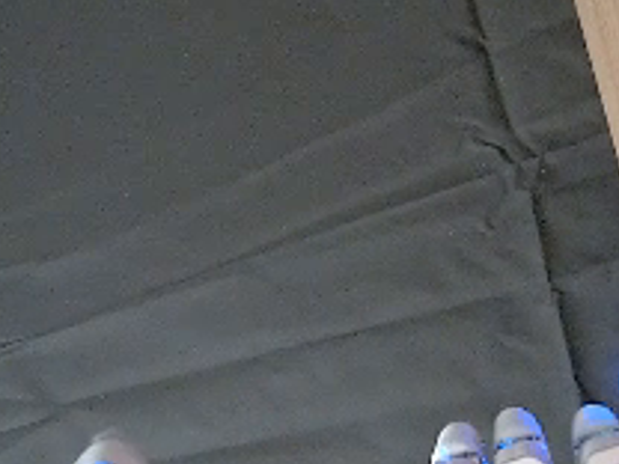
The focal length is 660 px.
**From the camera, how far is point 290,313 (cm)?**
I'd say 69.5 cm.

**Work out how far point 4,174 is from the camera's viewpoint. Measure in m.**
Approximately 0.893 m.

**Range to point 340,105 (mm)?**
I'd estimate 723 mm.

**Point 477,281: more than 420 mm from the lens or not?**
Yes.

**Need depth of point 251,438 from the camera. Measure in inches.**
Approximately 26.8 in.

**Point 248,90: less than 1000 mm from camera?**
Yes.

